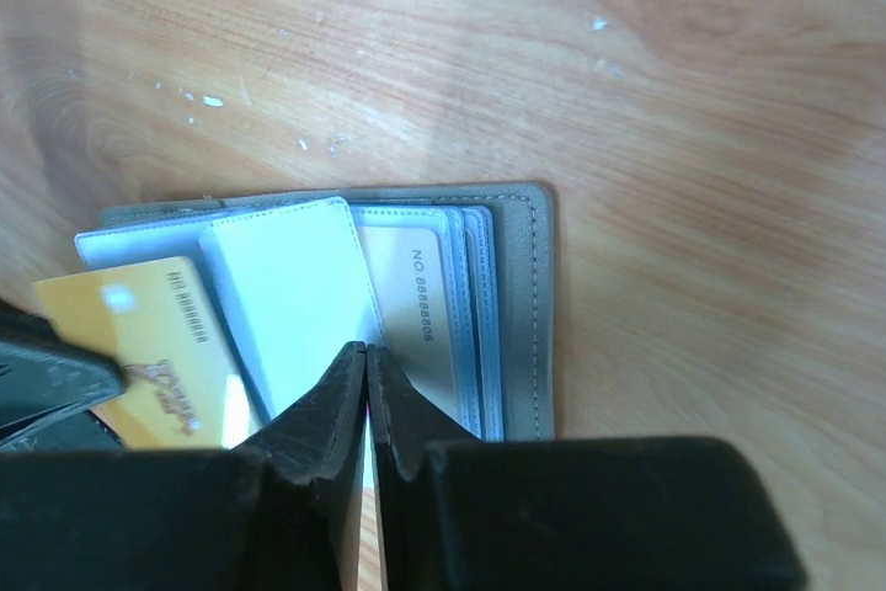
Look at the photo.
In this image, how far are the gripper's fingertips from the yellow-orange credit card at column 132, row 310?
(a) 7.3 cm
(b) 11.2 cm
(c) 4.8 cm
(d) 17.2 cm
a
